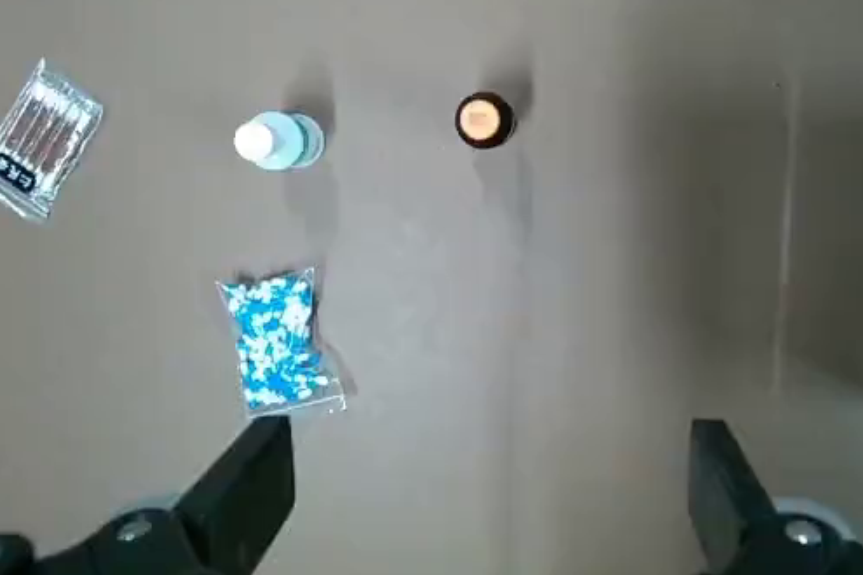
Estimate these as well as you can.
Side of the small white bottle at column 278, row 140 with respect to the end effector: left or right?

left

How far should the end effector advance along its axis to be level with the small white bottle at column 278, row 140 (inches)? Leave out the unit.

14.5

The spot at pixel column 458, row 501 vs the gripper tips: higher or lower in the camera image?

lower

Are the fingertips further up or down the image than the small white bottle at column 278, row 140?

down

